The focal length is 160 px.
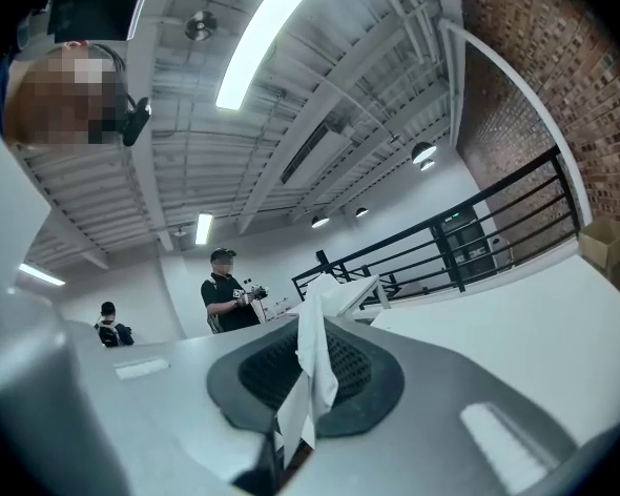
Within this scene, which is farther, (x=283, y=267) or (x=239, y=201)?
(x=283, y=267)

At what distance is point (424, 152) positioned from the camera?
6.412 feet

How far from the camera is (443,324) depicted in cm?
37.5

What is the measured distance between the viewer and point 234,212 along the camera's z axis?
11.158 ft

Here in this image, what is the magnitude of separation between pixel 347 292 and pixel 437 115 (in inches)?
180.38

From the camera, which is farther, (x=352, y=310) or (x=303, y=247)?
(x=303, y=247)

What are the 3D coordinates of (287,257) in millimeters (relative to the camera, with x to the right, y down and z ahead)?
(-677, 301, 4701)

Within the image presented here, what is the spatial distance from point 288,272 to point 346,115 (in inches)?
158.03

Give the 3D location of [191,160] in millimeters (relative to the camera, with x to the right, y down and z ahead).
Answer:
(-1516, -1092, 1568)

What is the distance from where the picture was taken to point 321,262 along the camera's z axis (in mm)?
3930

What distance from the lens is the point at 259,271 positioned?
13.466 feet

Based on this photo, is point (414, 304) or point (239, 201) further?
point (239, 201)

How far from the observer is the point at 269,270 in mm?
4283

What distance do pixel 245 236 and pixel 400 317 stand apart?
4181 mm

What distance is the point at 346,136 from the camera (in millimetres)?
1996

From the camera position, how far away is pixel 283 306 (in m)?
4.089

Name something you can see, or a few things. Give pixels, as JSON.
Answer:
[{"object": "table", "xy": [552, 332]}, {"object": "tissue", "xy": [315, 358]}]

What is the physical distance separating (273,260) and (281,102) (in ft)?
12.181
